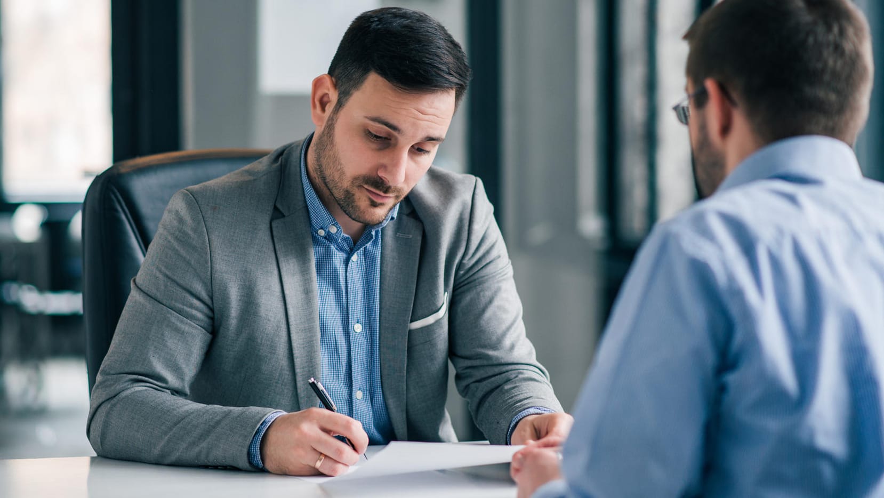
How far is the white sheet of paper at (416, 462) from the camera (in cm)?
237.4
